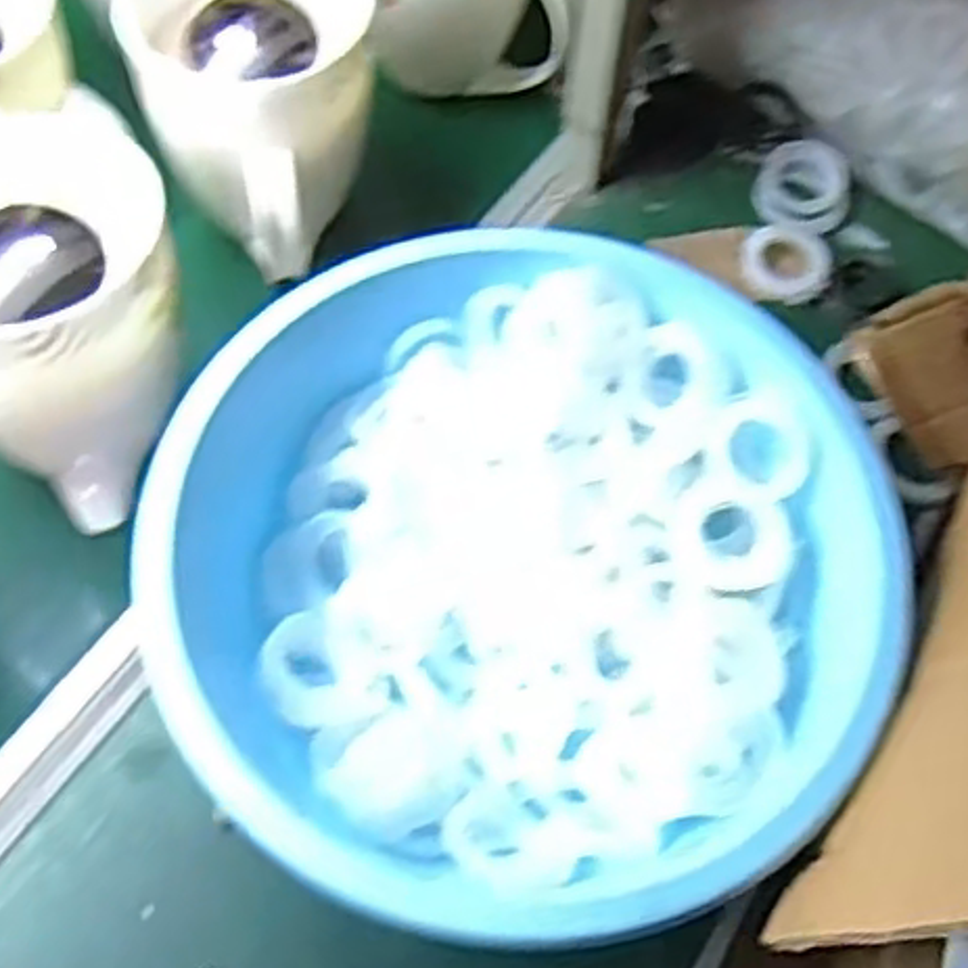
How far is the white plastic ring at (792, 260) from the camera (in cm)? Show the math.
Edges: (738, 264), (833, 264)
True size ≈ 6.9 cm
Apparent size = 833 - 738 = 95 px
Focal length ≈ 1170 px
Distance = focal length × true size / apparent size = 1170 × 6.9 / 95 = 85.0 cm
